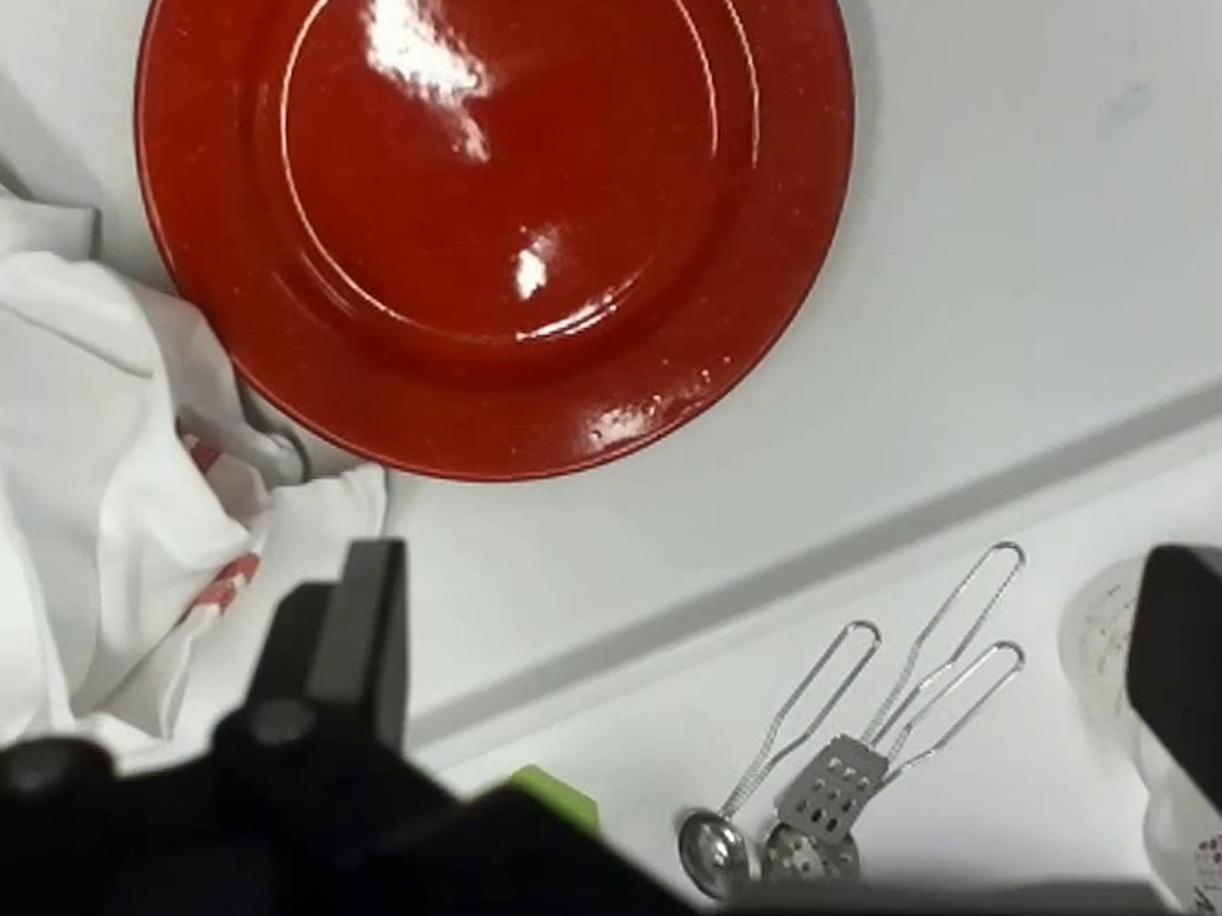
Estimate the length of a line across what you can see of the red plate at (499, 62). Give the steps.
True size ≈ 25.5 cm
Edge pixels: (137, 129), (851, 129)
Size in pixels = 851 - 137 = 714 px
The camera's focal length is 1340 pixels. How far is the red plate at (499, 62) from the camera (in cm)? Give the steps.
Distance from the camera = focal length * true size / size in pixels = 1340 * 25.5 / 714 = 47.9 cm
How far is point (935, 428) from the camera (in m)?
0.522
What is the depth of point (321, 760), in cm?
11.3
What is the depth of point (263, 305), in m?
0.500
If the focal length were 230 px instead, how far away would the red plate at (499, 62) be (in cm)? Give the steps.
Distance from the camera = focal length * true size / size in pixels = 230 * 25.5 / 714 = 8.2 cm
